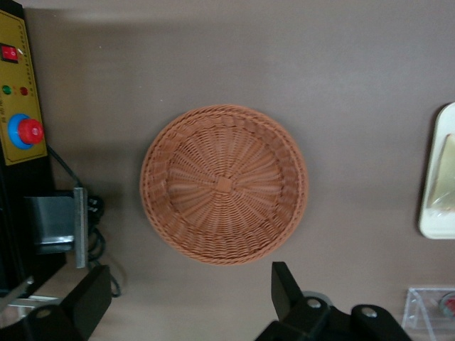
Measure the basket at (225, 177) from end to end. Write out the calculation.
Actual size ≈ 29.1 cm
Endpoints: (140, 185), (307, 185)
Apparent size = 307 − 140 = 167 px
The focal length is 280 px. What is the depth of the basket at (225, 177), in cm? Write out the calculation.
Distance from the camera = focal length × actual size / apparent size = 280 × 29.1 / 167 = 48.8 cm
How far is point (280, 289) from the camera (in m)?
0.125
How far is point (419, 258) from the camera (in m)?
0.568
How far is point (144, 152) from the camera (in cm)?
52.3
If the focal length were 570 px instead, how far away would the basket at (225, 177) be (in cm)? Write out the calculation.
Distance from the camera = focal length × actual size / apparent size = 570 × 29.1 / 167 = 99.3 cm
